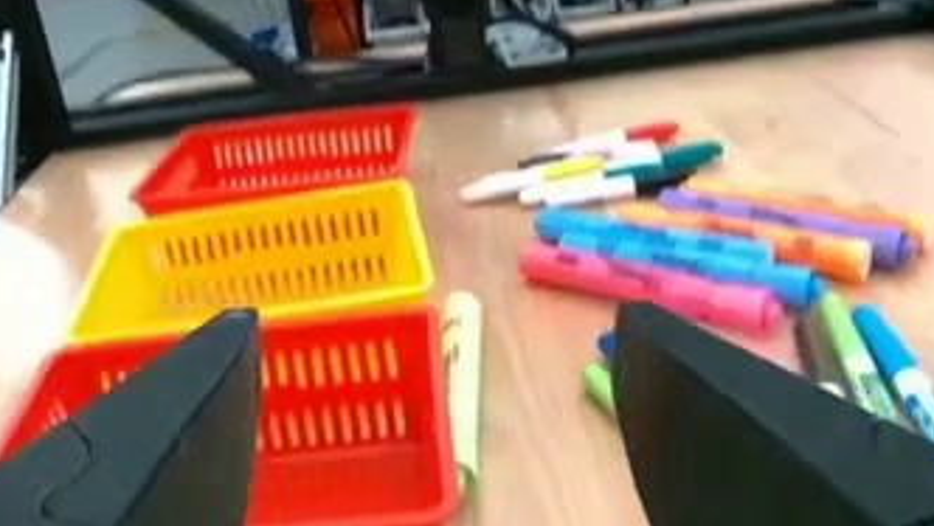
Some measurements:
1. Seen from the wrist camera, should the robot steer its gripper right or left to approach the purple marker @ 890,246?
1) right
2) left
1
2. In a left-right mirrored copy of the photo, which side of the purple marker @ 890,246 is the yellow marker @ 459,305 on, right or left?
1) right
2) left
1
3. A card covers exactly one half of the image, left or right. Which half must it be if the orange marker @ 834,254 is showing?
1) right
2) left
2
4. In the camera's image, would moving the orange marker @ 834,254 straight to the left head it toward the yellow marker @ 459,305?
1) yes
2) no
1
